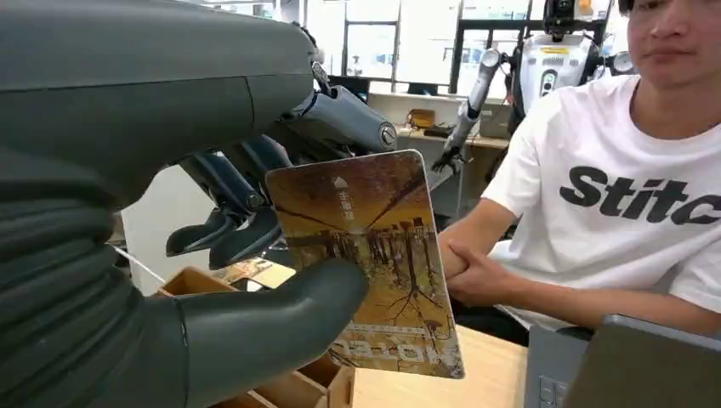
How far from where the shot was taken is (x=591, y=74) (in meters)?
1.64

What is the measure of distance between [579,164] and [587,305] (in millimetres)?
233

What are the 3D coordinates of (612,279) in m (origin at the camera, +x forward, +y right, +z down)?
(0.635, 0.440, 0.127)

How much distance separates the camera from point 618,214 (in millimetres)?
607

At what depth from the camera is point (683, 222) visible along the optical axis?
56.0cm

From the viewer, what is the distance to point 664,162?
1.803 ft

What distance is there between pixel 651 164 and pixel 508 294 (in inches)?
11.64

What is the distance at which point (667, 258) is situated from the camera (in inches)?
23.02

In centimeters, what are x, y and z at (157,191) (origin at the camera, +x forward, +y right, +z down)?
(50.3, -27.6, -2.0)

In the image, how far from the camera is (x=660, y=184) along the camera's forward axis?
1.841 feet

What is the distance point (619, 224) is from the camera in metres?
0.61

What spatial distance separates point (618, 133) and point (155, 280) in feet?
2.42

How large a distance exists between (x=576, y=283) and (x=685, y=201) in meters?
0.22

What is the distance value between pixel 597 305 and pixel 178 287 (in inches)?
23.93

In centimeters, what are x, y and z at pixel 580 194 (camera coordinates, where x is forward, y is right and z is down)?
(63.1, 38.0, -2.0)

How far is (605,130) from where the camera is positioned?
598mm

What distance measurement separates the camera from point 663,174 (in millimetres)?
556

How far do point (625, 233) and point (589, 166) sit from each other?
0.13m
